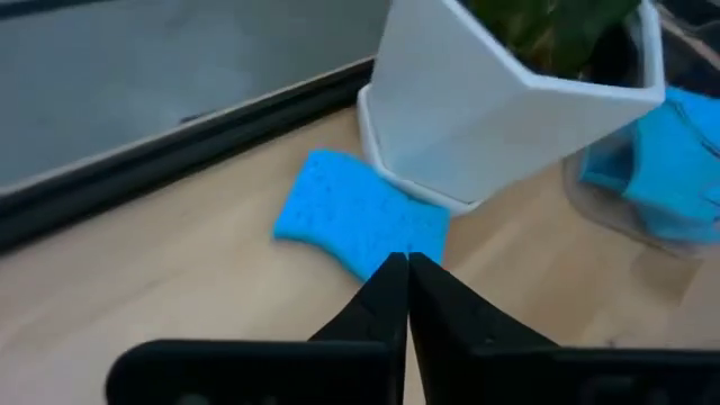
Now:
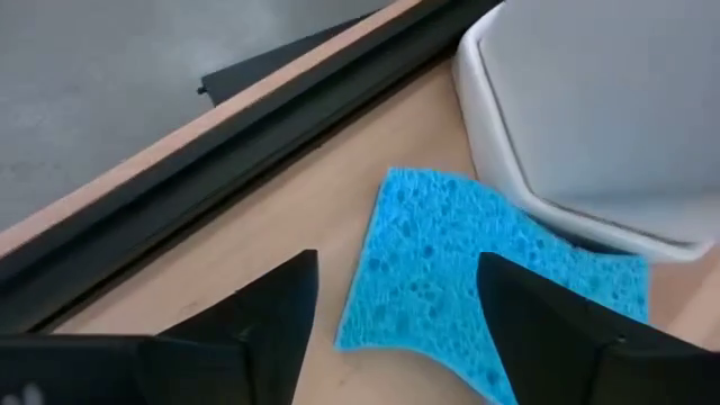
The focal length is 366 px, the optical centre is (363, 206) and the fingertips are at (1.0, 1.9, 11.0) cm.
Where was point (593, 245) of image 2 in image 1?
[419, 200]
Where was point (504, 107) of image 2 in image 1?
[376, 123]
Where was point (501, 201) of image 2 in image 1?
[369, 172]
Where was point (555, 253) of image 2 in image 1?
[397, 201]
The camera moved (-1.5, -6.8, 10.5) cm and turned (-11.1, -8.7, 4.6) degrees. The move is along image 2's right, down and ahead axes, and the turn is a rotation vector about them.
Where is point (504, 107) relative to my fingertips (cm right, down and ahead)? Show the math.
Same point in image 1: (376, 123)
Lens distortion: small
With the camera's turn undone = (376, 123) rotated by (11.1, 8.7, -4.6) degrees = (425, 39)
Disparity in x = 425 - 504 = -79 px
Pixels from centre = 425 - 363 = 62 px
Depth = (focal length * move right - pixels from centre * move ahead) / disparity = (366 * (-1.5) - 62 * 10.5) / (-79) = (-549 - 651) / (-79) = -1200 / (-79) = 15.2 cm
Right of the camera = (x - centre x) * depth / focal length = (504 - 363) * 15.2 / 366 = 5.9 cm
Down from the camera = (y - centre y) * depth / focal length = (107 - 206) * 15.2 / 366 = -4.1 cm
From the fingertips = (right, down, depth) - fingertips = (5.9, -4.1, 15.2) - (1.0, 1.9, 11.0) = (4.9, -6.0, 4.2) cm
Between the fingers? no
